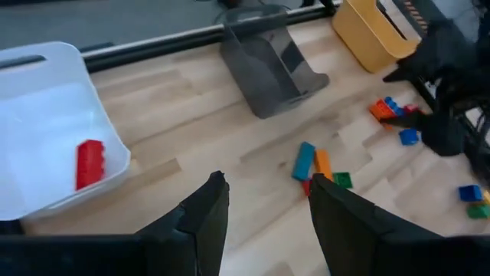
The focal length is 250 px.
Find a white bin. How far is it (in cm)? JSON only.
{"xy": [53, 116], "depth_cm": 35.6}
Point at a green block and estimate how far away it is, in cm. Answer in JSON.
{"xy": [477, 211], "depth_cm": 54.0}
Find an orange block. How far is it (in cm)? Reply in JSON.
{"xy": [322, 160], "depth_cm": 46.4}
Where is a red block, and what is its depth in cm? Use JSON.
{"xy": [90, 148], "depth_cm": 32.2}
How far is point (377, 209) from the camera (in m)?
0.072
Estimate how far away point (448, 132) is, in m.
0.294
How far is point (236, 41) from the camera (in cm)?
41.5
